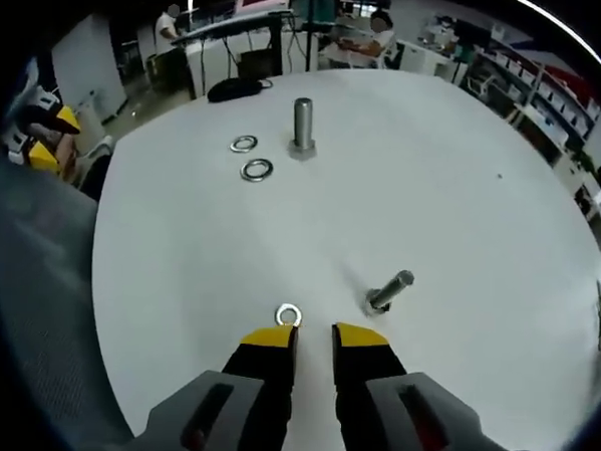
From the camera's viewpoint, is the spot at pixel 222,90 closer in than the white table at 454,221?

no

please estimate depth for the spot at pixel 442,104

39 cm

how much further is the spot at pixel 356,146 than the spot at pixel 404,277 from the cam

16 cm

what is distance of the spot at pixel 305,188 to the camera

21 cm

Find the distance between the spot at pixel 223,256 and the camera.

17 cm

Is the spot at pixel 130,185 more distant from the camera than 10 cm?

yes

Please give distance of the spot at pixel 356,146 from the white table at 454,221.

15 cm

